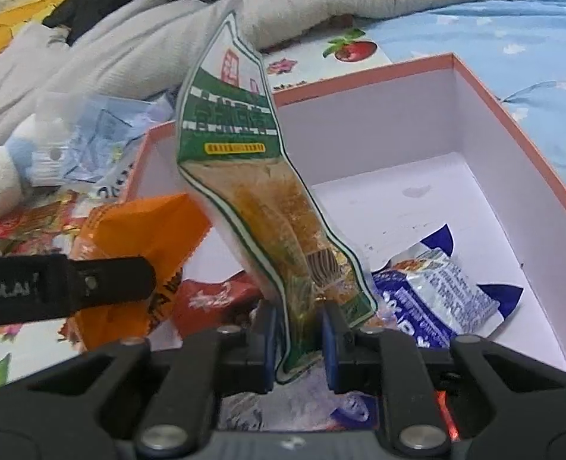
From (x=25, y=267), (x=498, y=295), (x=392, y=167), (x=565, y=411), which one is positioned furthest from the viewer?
(x=392, y=167)

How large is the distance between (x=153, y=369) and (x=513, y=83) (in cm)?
56.5

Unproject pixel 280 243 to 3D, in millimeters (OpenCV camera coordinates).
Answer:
(-1, 4, 138)

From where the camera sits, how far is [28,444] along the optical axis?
0.050 meters

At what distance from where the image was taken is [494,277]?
0.327 metres

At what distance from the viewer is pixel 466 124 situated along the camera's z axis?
387 mm

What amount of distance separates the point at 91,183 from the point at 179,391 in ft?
1.736

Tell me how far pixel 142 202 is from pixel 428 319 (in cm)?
19.5

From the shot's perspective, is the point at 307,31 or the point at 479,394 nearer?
the point at 479,394

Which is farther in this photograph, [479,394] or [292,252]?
[292,252]

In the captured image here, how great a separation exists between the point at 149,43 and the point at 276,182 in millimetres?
655

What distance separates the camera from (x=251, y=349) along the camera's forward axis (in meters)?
0.096

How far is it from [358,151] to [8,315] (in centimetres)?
37.8

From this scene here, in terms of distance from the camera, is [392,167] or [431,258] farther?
[392,167]

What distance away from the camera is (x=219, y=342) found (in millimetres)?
91

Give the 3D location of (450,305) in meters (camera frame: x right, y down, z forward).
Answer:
(0.113, 0.052, 0.280)

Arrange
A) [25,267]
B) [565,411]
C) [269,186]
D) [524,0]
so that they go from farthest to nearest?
[524,0]
[269,186]
[25,267]
[565,411]

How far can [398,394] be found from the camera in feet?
0.226

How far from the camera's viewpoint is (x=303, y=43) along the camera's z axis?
70.4 cm

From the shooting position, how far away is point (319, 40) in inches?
27.42

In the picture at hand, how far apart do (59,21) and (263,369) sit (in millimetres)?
1283

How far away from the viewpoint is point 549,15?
1.917ft

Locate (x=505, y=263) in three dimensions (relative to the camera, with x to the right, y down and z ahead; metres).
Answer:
(0.183, 0.030, 0.332)
